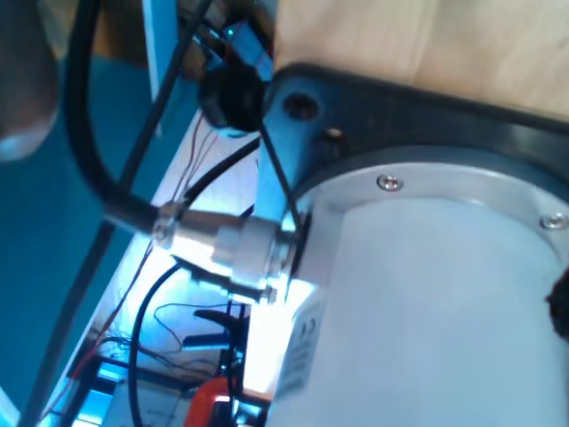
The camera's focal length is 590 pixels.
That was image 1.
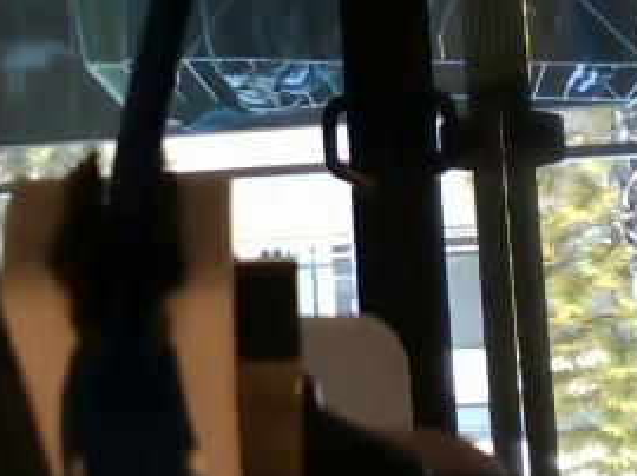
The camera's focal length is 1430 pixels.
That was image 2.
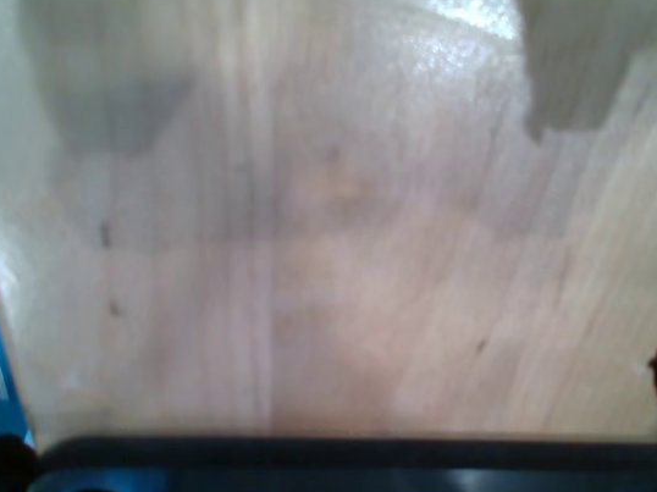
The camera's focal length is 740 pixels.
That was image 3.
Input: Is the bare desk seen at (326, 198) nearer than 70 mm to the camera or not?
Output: No
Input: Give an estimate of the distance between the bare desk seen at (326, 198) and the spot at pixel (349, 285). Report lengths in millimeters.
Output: 17 mm
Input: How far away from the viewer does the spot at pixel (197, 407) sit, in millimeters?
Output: 132 mm
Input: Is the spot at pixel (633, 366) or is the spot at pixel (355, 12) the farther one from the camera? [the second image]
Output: The spot at pixel (633, 366)
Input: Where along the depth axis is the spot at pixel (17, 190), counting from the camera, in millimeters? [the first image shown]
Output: 1129 mm
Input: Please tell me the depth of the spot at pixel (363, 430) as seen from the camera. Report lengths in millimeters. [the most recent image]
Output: 138 mm
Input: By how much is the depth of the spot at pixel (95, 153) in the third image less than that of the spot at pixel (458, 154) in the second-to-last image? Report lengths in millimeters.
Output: 2385 mm
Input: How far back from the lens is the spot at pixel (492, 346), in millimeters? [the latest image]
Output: 125 mm
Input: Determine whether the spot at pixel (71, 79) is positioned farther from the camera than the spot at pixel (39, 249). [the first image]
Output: No
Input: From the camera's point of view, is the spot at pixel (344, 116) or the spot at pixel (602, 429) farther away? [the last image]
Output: The spot at pixel (602, 429)
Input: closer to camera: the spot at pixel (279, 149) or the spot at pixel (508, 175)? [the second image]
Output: The spot at pixel (508, 175)
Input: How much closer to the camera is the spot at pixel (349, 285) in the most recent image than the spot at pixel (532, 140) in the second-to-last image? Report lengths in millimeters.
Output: 2434 mm
